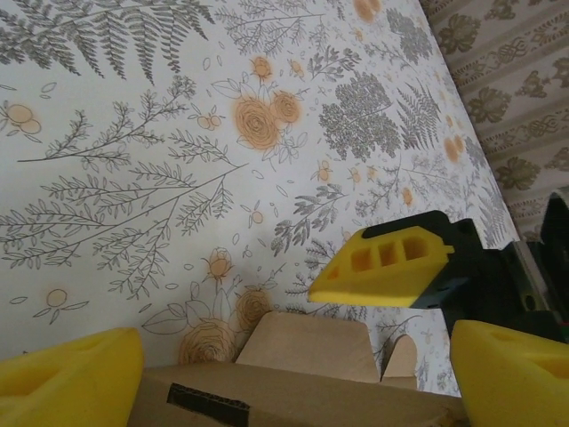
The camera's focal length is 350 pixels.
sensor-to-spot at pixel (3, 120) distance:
169 mm
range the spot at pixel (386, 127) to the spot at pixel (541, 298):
307 mm
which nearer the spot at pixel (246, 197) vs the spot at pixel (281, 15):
The spot at pixel (246, 197)
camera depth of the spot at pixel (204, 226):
226 mm
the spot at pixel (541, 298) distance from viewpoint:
136 mm
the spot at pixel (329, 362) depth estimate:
254 mm
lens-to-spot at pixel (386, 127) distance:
411 mm
